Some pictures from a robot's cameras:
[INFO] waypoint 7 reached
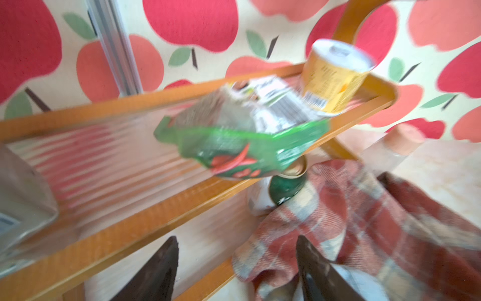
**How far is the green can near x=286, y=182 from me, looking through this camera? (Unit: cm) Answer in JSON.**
{"answer_cm": 18.6}

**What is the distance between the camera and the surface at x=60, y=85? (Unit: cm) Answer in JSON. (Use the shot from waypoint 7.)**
{"answer_cm": 32.5}

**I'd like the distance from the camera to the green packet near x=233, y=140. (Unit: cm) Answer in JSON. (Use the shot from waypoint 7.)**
{"answer_cm": 8.8}

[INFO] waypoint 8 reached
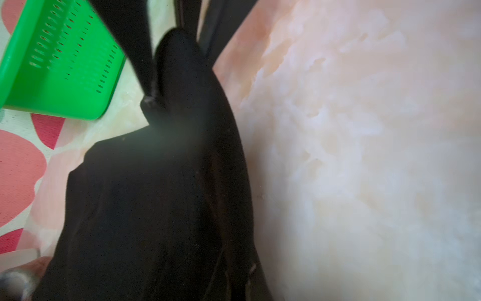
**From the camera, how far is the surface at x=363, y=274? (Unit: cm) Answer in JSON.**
{"answer_cm": 7.1}

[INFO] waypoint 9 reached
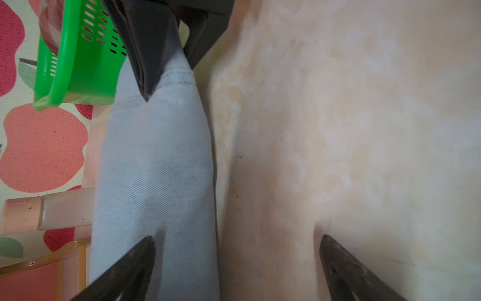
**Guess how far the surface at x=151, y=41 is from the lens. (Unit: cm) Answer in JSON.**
{"answer_cm": 10.4}

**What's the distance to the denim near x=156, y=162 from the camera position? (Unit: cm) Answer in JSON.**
{"answer_cm": 11.0}

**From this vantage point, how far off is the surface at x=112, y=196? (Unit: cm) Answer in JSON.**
{"answer_cm": 10.6}

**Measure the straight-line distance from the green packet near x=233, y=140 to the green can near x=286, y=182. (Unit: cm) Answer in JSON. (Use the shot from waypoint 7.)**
{"answer_cm": 12.0}

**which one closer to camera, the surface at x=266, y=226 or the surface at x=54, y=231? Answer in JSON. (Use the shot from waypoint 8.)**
{"answer": "surface at x=266, y=226"}

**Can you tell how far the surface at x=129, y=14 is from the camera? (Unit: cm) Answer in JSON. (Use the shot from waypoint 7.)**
{"answer_cm": 29.5}

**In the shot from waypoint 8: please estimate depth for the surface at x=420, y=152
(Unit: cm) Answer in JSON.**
{"answer_cm": 7.1}

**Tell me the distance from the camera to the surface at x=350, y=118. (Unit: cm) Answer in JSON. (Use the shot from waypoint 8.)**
{"answer_cm": 8.7}

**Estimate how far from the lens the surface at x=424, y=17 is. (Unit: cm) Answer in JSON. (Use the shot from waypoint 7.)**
{"answer_cm": 33.2}

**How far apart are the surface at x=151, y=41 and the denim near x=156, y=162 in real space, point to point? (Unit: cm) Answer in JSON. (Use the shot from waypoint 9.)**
{"answer_cm": 7.0}

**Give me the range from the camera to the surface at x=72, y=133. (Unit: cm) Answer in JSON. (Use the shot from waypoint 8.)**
{"answer_cm": 31.7}

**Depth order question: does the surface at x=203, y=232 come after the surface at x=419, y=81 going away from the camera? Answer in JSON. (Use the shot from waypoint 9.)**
{"answer": true}

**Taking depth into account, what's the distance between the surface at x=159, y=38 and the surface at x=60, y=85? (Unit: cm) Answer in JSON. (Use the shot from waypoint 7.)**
{"answer_cm": 20.8}

